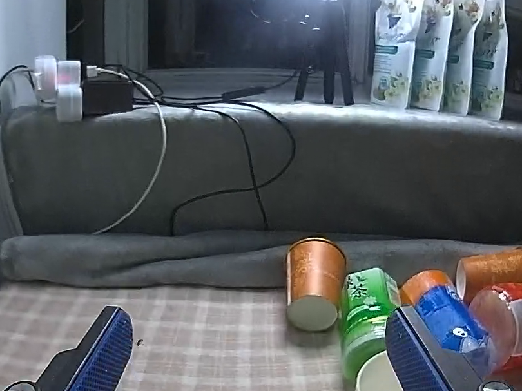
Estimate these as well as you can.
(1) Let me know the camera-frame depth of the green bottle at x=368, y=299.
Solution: roughly 0.354 metres
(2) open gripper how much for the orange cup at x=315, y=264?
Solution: roughly 0.056 metres
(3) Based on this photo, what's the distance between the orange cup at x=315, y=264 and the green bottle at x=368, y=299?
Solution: roughly 0.075 metres
